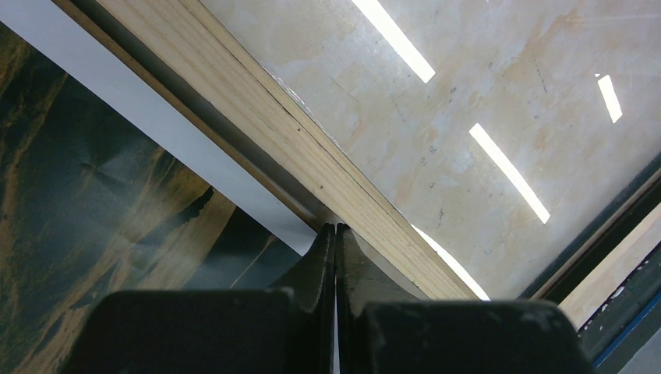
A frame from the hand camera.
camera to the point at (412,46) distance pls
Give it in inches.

Approximately 5.5 in.

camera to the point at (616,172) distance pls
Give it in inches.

Approximately 8.9 in.

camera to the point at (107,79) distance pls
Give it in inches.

Approximately 3.9 in.

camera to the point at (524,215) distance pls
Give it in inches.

Approximately 8.2 in.

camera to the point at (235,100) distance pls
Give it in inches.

Approximately 4.6 in.

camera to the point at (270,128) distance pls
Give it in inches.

Approximately 4.9 in.

